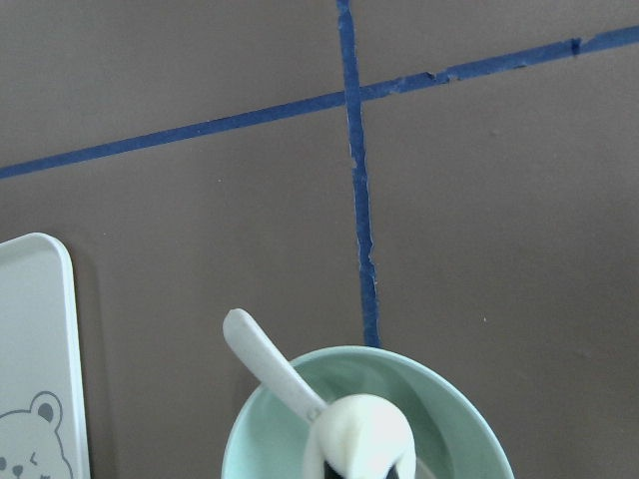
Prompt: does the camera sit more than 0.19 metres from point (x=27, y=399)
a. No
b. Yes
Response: b.

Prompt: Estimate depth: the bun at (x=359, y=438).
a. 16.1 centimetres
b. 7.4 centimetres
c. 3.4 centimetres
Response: a.

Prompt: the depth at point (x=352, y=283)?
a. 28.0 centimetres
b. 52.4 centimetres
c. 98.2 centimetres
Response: a.

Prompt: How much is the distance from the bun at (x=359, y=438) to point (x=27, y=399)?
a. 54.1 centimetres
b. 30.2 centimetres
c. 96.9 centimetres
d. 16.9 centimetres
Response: b.

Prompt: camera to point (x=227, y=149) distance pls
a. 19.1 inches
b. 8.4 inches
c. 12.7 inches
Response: c.

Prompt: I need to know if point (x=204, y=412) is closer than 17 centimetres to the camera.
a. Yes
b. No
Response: b.

